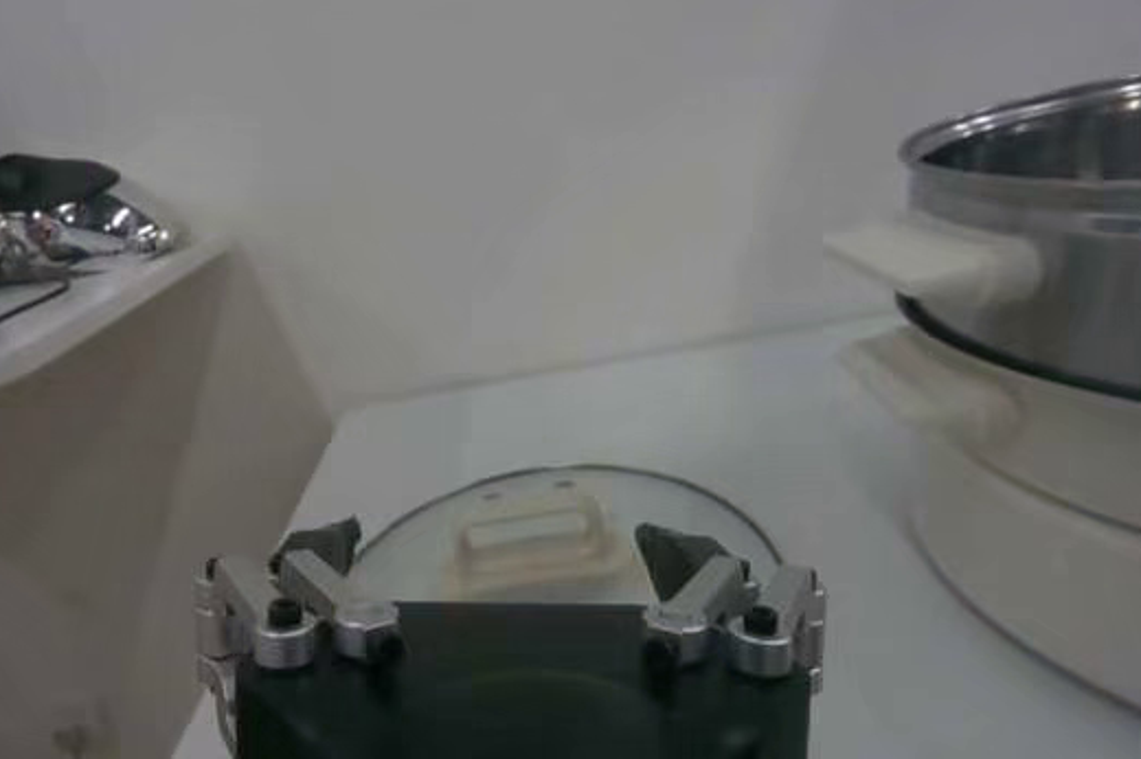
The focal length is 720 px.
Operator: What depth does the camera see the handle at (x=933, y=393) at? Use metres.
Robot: Looks like 0.304 m.
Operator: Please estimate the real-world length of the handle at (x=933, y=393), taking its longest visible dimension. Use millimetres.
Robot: It comes to about 79 mm.
